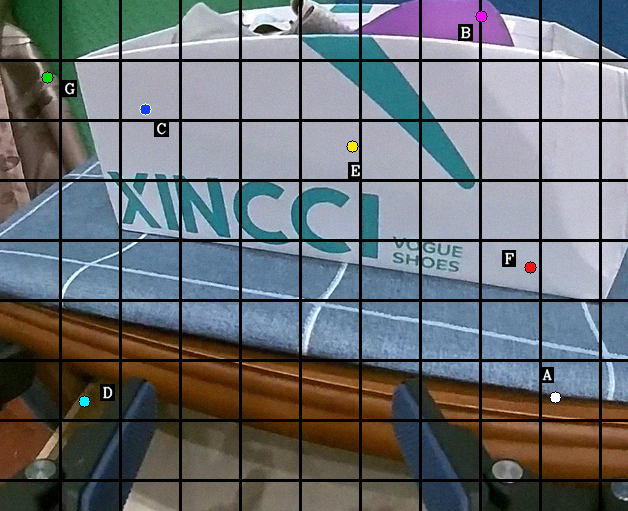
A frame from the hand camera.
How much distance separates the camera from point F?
18.2 centimeters
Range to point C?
20.0 centimeters
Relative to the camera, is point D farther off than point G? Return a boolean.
false
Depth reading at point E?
17.8 centimeters
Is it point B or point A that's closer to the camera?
point A
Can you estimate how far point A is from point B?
17.3 centimeters
